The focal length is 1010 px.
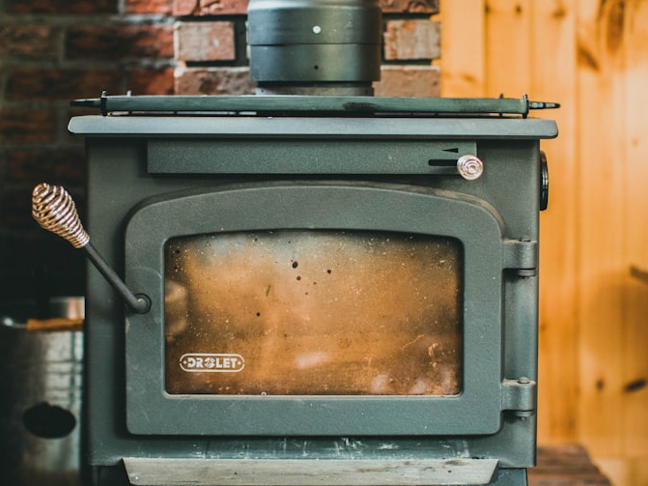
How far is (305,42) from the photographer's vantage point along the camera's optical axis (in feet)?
5.00

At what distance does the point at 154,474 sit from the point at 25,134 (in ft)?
3.09

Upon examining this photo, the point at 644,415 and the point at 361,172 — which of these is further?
the point at 644,415

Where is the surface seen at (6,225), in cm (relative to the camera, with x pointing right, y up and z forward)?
(-66, 4, 209)

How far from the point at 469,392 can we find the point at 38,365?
77 cm

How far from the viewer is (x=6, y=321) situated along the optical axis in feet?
6.24

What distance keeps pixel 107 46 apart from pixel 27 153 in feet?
0.91

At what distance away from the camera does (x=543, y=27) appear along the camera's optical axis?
213cm

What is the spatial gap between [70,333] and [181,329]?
374mm

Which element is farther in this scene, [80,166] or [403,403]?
[80,166]

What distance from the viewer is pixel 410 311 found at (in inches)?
56.7

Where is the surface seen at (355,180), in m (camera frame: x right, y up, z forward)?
(0.05, 0.09, 1.42)

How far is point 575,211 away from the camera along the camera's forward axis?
2.18 m

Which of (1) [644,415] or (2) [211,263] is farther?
(1) [644,415]

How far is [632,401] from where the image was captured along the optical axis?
2.23 m

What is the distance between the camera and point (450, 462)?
4.66ft

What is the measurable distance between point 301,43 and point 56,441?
2.67ft

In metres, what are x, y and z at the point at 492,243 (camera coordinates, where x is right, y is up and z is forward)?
(0.24, 0.00, 1.41)

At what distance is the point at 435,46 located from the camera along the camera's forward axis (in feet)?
6.06

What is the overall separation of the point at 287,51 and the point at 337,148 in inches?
8.9

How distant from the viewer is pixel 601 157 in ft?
7.10
